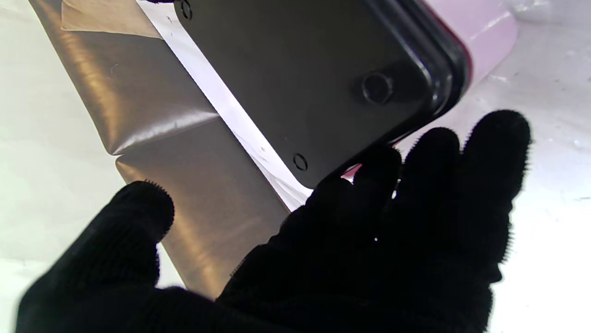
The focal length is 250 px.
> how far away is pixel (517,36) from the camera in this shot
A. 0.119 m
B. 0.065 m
A
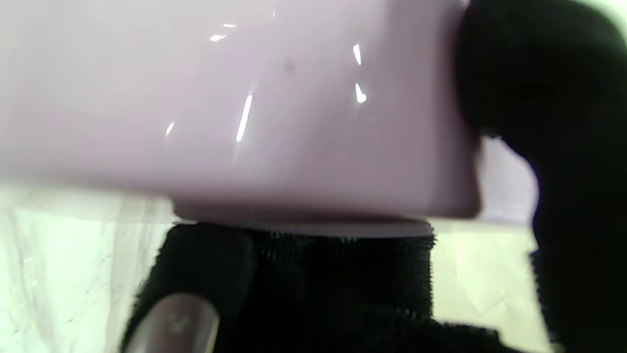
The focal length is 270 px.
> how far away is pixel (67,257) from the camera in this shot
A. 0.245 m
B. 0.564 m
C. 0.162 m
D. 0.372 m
A
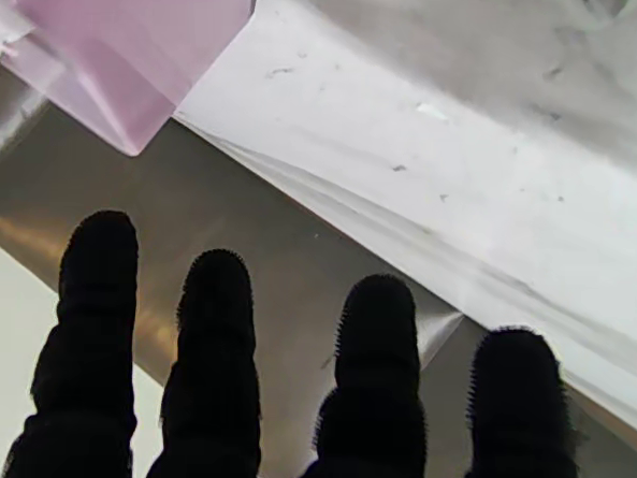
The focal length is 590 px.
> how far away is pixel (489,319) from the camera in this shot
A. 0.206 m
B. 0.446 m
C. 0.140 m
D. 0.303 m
B
